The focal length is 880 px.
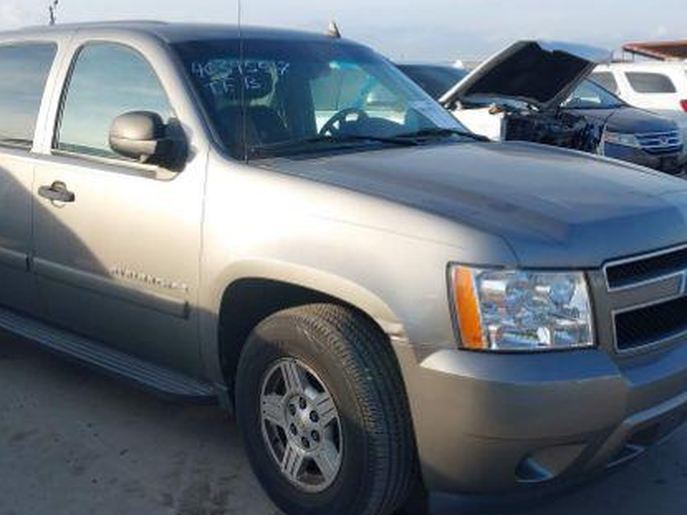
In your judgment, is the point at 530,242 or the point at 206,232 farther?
the point at 206,232

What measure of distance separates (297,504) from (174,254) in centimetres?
109

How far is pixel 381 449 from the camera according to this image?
2868 mm

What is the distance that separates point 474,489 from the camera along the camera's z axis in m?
2.80

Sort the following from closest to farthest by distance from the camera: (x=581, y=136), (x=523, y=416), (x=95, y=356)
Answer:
(x=523, y=416) < (x=95, y=356) < (x=581, y=136)

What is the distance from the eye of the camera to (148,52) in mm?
3792

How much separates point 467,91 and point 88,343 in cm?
461

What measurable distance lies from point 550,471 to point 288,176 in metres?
1.35

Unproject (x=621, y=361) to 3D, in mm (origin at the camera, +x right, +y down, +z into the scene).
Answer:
(878, 331, 2831)

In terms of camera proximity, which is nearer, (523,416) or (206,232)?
(523,416)

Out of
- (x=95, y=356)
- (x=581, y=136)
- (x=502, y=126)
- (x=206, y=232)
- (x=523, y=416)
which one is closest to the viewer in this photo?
(x=523, y=416)

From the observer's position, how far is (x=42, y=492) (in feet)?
11.6

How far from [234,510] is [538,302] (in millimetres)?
1517

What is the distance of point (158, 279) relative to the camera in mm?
3580

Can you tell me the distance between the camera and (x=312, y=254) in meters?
2.99

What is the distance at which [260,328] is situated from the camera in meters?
3.20

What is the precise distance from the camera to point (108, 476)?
3.69 m

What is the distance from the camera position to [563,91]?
7.80 metres

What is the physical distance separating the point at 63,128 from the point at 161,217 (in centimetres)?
93

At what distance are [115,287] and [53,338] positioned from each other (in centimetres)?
71

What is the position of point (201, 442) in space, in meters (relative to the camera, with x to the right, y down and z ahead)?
(-0.66, 0.86, 4.04)

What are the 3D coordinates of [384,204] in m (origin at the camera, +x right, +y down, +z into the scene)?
(0.13, -0.17, 2.89)

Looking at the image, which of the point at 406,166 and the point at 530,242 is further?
the point at 406,166
